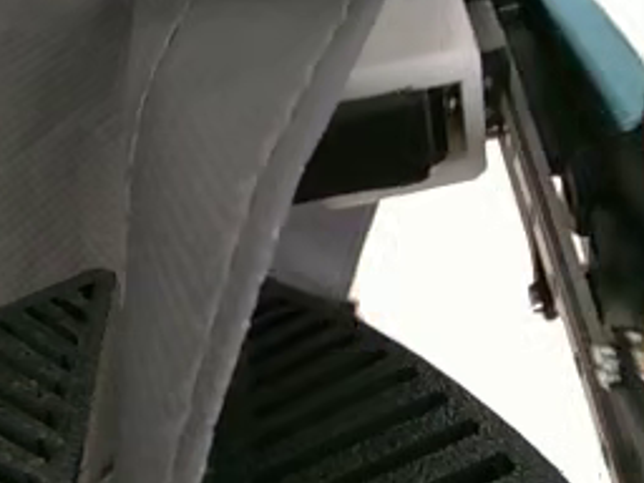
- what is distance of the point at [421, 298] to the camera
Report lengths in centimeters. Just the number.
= 45.6
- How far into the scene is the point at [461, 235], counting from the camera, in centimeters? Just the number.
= 48.1
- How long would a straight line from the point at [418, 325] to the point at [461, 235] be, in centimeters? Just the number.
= 5.5
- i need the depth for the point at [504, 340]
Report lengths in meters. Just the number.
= 0.476
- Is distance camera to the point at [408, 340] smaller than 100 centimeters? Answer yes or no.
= yes
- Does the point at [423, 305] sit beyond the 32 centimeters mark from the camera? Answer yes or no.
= yes
